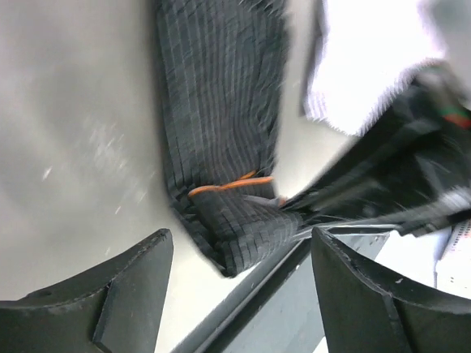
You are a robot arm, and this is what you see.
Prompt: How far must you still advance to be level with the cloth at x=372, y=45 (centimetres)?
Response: 26.7 centimetres or so.

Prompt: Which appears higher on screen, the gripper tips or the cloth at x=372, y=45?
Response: The cloth at x=372, y=45 is higher in the camera image.

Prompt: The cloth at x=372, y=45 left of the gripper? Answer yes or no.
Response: No.

